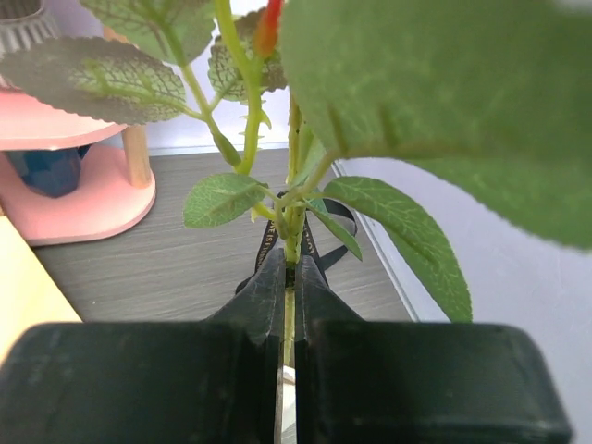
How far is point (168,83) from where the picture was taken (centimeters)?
11.9 cm.

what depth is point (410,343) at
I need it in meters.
0.033 m.

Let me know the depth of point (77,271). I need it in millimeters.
475 mm.

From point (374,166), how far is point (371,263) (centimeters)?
18.3 cm.

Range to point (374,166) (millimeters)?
663 mm.

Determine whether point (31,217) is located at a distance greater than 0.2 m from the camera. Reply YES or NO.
YES.

